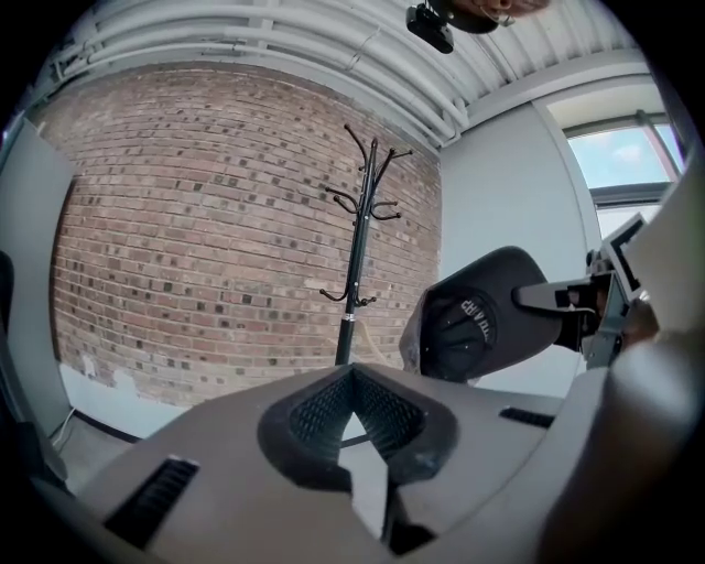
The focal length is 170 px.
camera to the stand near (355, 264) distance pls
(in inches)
24.3
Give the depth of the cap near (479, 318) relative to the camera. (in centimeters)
21.1
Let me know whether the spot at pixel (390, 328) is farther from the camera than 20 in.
Yes.
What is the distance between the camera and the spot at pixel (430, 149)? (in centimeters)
135.6
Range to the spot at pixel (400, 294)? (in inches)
44.5
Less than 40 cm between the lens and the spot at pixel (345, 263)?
No.
